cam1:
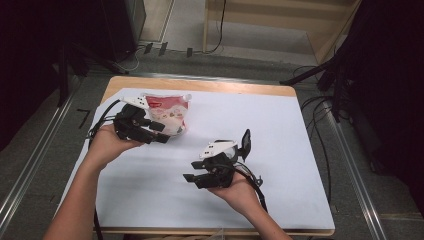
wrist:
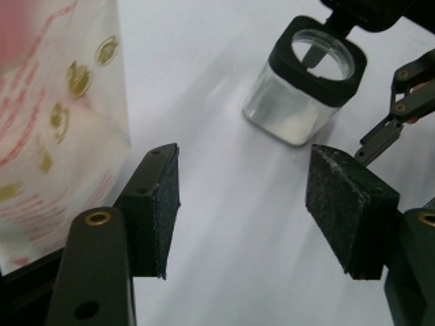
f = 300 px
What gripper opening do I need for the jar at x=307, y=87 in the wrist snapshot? The span of the jar at x=307, y=87 in the wrist snapshot from edge to edge is 68 mm.
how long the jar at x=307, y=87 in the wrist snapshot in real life Physically, the jar at x=307, y=87 in the wrist snapshot is about 102 mm in length.
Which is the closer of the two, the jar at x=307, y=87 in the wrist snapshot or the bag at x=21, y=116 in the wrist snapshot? Of the jar at x=307, y=87 in the wrist snapshot and the bag at x=21, y=116 in the wrist snapshot, the shallower in depth is the bag.
